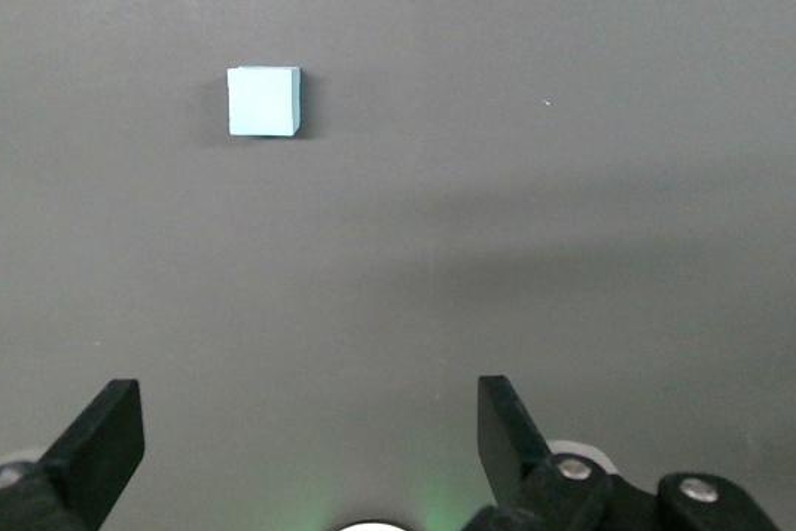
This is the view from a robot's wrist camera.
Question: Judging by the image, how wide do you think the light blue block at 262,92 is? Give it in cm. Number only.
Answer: 6.3

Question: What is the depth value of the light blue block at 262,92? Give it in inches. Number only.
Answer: 20.3

